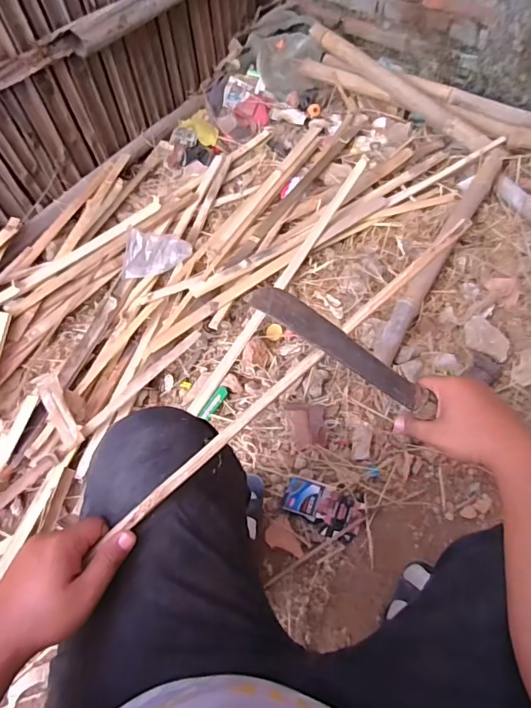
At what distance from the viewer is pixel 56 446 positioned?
90.0 centimetres

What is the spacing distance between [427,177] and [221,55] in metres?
0.753

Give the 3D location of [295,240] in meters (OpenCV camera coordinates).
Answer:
(0.068, -0.262, 1.061)

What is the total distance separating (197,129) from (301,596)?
1.202 metres

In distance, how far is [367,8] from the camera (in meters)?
1.350

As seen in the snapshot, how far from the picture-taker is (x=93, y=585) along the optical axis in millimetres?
398

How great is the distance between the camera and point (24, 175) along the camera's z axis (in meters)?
1.069

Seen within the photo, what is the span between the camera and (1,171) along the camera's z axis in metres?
1.023

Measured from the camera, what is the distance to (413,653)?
42.7 cm

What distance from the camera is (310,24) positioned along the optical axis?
4.526ft

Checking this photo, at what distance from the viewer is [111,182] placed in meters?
1.163

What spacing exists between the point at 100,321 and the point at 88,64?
612 millimetres

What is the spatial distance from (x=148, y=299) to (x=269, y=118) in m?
0.696

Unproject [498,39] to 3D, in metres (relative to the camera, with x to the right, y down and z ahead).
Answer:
(0.610, -0.821, 1.202)

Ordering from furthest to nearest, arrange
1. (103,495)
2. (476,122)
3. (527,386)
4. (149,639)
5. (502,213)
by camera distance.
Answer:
1. (476,122)
2. (502,213)
3. (527,386)
4. (103,495)
5. (149,639)

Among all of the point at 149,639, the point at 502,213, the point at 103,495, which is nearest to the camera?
the point at 149,639

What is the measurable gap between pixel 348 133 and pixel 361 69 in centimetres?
18.2

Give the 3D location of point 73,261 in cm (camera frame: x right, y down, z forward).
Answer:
(-43.7, -21.1, 104.5)

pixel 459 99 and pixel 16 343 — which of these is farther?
pixel 459 99

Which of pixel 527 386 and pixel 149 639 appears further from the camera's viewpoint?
pixel 527 386

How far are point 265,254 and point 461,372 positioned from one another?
1.611 ft

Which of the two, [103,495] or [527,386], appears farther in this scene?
[527,386]

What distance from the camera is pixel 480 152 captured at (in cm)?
114.6
